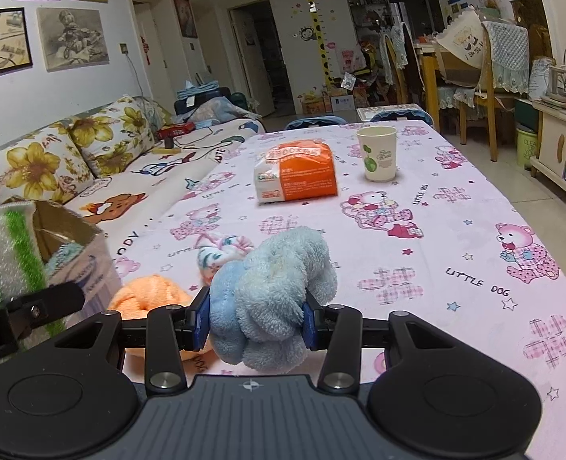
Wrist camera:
Give me the depth of the surface at (172, 15).
A: 6 ft B: 4 ft C: 10 ft D: 3 ft
A
Between the surface at (316, 76) and the light blue fluffy towel roll at (271, 289), what's the distance?
A: 17 ft B: 12 ft
B
If I'm looking through this camera, how far away is the surface at (237, 114)?
A: 5 ft B: 9 ft
A
Please tell me whether the light blue fluffy towel roll at (271, 289) or the surface at (403, 157) is farther from the camera.
A: the light blue fluffy towel roll at (271, 289) B: the surface at (403, 157)
B
Roughly how far is the surface at (353, 167) from the surface at (237, 114) in the actual scene?
A: 4 ft B: 2 ft
A
Based on this photo, what's the distance between the surface at (111, 128) and the surface at (403, 157)?
A: 4 ft B: 6 ft C: 9 ft
A
